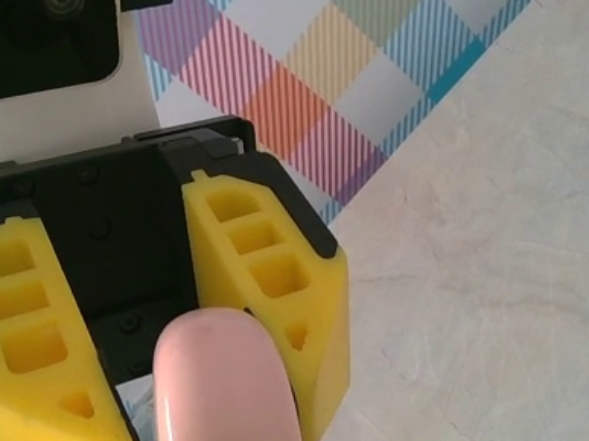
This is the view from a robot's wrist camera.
Seen from the camera, the spot at (262, 248) lies at a depth of 131 millimeters.
Comparing how far the spot at (474, 345) and the spot at (329, 186) are from the camera, the farther is the spot at (329, 186).
The z-distance from the camera to the spot at (187, 131) is 169 millimeters.
The distance between the camera and the spot at (218, 241) comes out to 126 millimeters.
From the lens, the spot at (288, 5) is about 698 millimeters away.
From where the picture was taken, the spot at (171, 107) is about 707 millimeters away.
In the real scene, the spot at (262, 248) and the spot at (218, 241) are separated by 11 millimeters, point to point.
